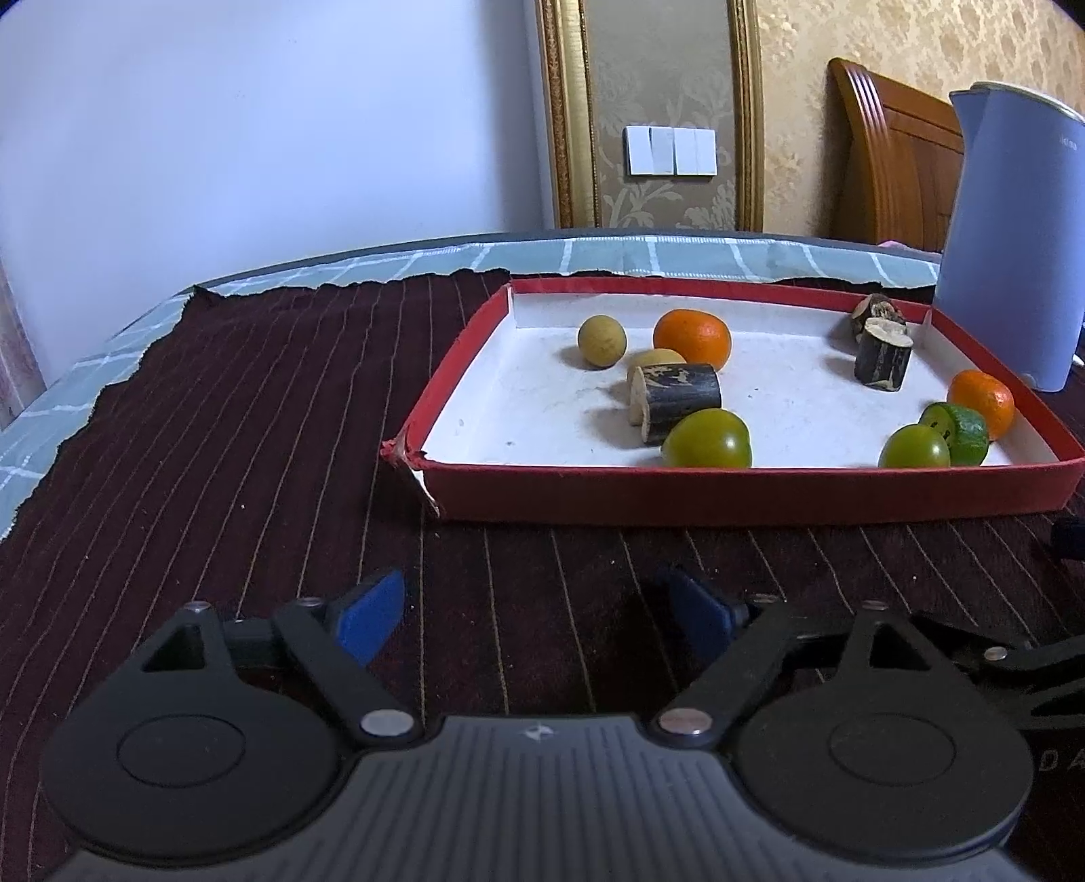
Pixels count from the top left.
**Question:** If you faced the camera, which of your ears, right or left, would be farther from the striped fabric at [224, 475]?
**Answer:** left

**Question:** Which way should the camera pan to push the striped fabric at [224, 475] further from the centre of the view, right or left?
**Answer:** right

